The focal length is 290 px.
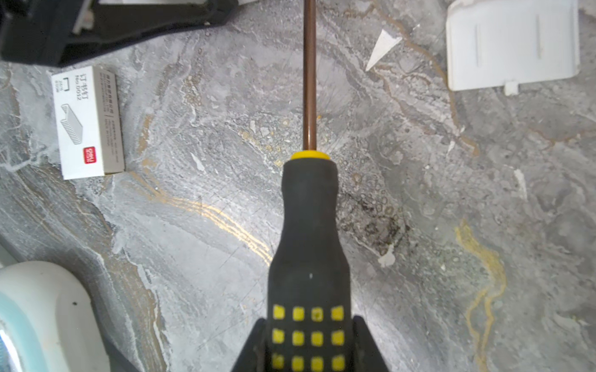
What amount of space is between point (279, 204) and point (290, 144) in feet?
0.098

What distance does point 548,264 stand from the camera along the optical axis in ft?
0.396

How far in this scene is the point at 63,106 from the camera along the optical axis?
165 millimetres

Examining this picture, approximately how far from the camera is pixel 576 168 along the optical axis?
0.115 m

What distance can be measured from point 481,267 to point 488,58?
86 millimetres

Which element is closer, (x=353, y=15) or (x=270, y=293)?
(x=270, y=293)

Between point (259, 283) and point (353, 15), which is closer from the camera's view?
point (353, 15)

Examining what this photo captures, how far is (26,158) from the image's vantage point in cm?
19.7

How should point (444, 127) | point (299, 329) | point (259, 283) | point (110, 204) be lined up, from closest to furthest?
point (299, 329), point (444, 127), point (259, 283), point (110, 204)

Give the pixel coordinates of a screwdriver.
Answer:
[310,52]

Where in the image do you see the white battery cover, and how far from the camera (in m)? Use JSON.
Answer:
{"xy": [511, 35], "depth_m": 0.115}

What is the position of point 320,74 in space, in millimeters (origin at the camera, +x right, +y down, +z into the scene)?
(11, -53, 140)

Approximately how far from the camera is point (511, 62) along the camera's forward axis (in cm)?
11.6

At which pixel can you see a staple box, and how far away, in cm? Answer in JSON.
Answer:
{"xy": [88, 123], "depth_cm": 16.1}

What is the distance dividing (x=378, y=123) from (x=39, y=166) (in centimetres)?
21.8

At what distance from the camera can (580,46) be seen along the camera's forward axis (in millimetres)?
111

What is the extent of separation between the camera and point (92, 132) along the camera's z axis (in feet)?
0.526

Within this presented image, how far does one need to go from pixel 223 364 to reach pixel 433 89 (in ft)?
0.575

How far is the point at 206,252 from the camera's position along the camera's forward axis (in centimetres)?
16.5

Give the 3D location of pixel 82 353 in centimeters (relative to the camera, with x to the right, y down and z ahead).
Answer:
(-12.1, 8.8, 17.0)
